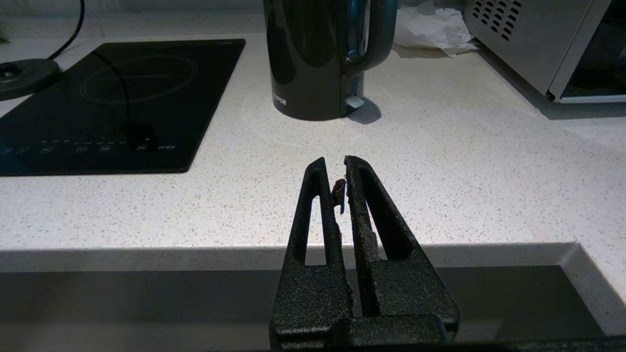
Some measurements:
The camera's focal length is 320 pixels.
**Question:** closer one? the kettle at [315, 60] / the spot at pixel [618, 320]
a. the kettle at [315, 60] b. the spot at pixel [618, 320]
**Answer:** b

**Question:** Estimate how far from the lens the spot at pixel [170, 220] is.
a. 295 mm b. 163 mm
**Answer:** a

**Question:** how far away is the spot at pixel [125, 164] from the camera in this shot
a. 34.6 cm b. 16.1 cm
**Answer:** a

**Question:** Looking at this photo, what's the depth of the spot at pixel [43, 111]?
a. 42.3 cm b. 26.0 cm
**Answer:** a

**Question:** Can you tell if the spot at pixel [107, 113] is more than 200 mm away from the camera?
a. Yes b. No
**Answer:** a

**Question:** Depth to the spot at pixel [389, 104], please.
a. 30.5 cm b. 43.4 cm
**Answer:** b

